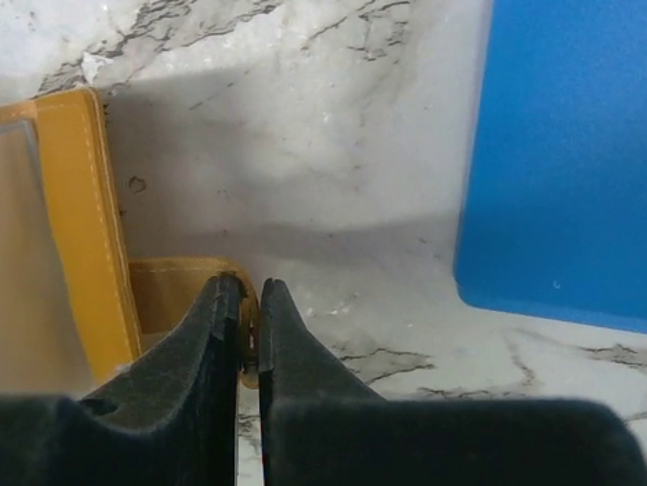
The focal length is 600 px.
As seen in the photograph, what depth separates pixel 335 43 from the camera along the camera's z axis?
0.496 ft

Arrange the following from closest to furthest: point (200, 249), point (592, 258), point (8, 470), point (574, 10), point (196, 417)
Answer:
1. point (8, 470)
2. point (196, 417)
3. point (574, 10)
4. point (592, 258)
5. point (200, 249)

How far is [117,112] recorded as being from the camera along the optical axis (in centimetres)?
17.2

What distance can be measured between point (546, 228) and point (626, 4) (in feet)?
0.17

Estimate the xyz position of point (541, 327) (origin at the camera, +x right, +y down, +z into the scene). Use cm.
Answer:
(5.7, 2.2, 16.4)

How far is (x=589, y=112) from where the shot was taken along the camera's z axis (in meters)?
0.14

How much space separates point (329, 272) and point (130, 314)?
5.8cm

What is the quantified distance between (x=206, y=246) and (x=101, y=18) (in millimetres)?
73

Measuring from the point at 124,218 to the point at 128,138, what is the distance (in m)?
0.03

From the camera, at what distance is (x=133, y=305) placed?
6.74 inches

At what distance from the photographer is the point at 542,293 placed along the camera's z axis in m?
0.16

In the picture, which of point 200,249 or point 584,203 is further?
point 200,249

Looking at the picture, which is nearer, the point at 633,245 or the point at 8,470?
the point at 8,470

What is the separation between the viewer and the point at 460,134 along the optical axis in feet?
0.50

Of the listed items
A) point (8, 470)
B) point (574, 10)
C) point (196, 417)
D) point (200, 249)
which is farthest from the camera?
point (200, 249)

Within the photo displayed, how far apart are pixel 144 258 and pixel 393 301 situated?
0.08 m

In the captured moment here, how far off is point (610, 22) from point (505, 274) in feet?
0.21

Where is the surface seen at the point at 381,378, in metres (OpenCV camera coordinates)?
(0.017, 0.040, 0.181)

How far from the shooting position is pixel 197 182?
0.17 m

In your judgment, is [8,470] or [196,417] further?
[196,417]

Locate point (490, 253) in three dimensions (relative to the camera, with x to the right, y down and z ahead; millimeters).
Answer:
(43, 2, 158)

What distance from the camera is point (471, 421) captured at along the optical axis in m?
0.03

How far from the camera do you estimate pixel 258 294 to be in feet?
0.59
